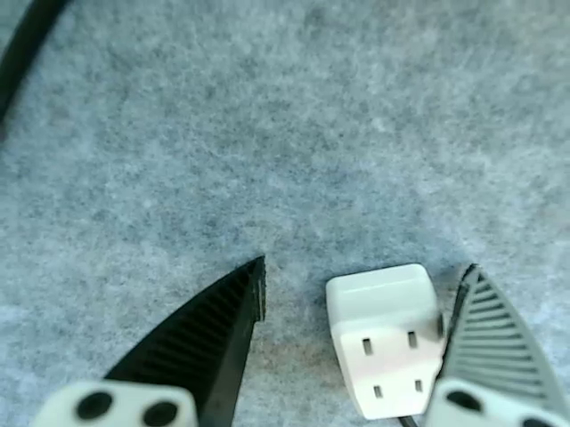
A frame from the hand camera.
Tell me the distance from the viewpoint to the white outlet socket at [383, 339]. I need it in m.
0.106 m
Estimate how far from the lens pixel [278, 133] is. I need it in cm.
10.1 cm
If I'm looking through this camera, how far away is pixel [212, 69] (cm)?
9.4 cm
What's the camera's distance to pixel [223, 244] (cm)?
11.7 cm
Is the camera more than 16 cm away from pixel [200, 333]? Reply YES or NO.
NO
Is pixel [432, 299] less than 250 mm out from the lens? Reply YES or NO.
YES
